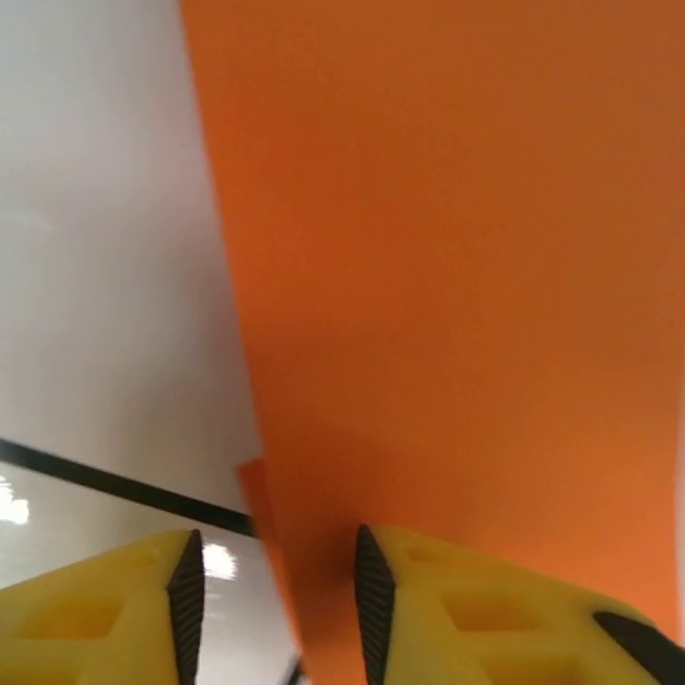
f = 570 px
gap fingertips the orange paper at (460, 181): 7.0 centimetres
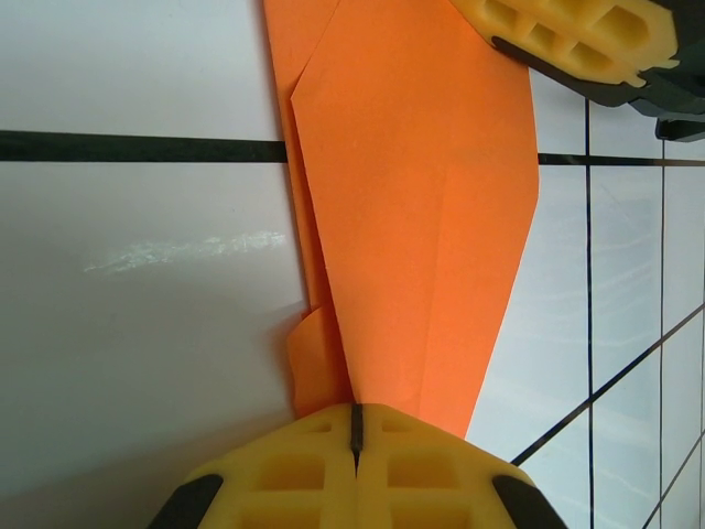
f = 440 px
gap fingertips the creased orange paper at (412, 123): 7.1 centimetres
